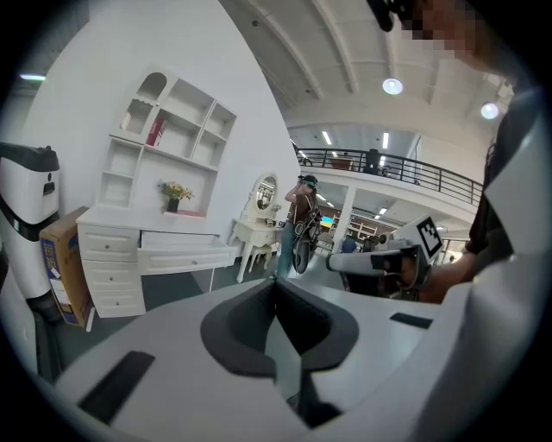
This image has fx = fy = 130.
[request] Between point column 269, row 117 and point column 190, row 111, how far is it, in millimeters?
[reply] That's roughly 1192 millimeters.
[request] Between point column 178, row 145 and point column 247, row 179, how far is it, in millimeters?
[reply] That's roughly 979 millimeters.
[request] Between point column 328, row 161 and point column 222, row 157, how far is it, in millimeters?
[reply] That's roughly 4386 millimeters.
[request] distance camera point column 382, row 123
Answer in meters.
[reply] Approximately 3.020 meters.
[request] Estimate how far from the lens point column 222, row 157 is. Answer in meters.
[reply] It's roughly 1.191 meters from the lens.
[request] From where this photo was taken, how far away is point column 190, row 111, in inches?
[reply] It's roughly 37.5 inches from the lens.
